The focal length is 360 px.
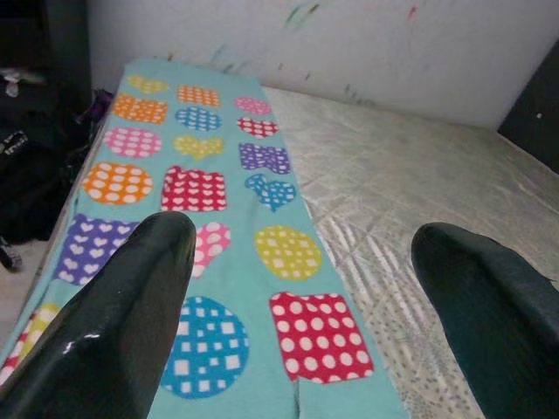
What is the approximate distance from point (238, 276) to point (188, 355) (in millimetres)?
156

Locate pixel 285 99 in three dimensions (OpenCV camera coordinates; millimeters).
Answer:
(16, -409, 1355)

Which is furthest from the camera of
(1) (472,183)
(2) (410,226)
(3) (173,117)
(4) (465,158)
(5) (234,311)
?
(4) (465,158)

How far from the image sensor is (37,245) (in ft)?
3.33

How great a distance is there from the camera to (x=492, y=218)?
39.32 inches

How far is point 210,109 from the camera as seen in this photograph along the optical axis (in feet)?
3.50

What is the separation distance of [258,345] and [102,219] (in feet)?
1.11

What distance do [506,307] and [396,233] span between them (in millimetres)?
776

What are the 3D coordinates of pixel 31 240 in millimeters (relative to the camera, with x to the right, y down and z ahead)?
(-721, 101, 1024)

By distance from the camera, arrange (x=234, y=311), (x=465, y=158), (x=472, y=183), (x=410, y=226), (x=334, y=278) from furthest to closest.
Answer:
(x=465, y=158) → (x=472, y=183) → (x=410, y=226) → (x=334, y=278) → (x=234, y=311)

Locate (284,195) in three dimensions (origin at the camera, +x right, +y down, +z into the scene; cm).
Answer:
(0.8, -2.5, 80.6)

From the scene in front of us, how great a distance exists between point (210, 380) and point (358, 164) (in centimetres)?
77.8

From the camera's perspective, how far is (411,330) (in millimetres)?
587

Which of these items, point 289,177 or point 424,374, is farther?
point 289,177

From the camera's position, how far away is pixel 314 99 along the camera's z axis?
1.44 metres

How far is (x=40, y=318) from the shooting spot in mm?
431

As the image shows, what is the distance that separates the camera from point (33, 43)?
2.904ft

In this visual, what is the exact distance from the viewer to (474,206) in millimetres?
1031

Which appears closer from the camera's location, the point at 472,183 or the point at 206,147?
the point at 206,147

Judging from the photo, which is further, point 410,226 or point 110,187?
point 410,226

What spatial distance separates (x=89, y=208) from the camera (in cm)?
61.0

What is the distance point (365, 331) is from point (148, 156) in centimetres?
57.3

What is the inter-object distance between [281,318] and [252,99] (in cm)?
88.8
